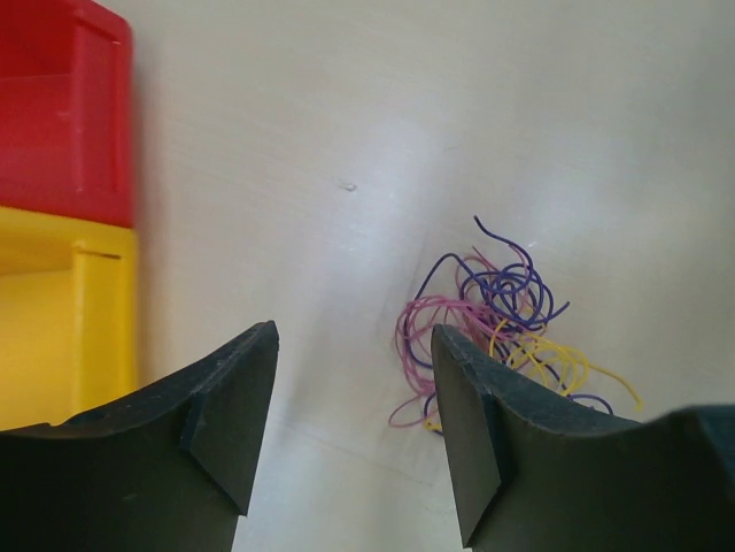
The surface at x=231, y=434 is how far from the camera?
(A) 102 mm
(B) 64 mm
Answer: (A)
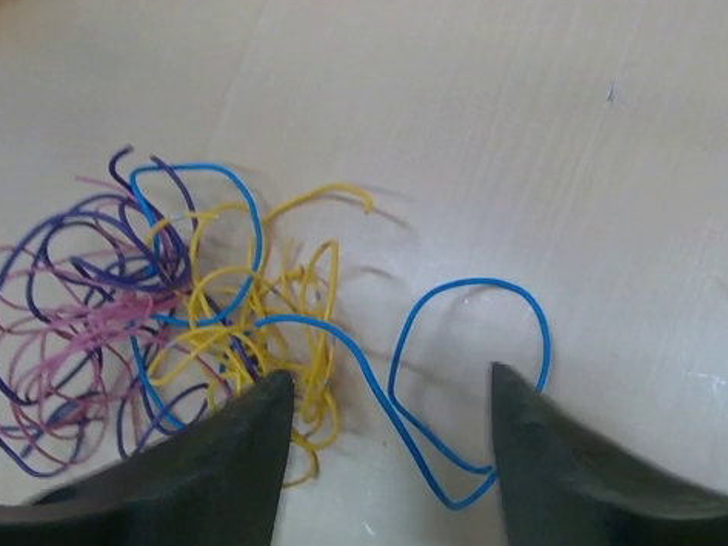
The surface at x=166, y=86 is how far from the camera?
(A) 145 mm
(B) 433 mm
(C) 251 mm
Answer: (C)
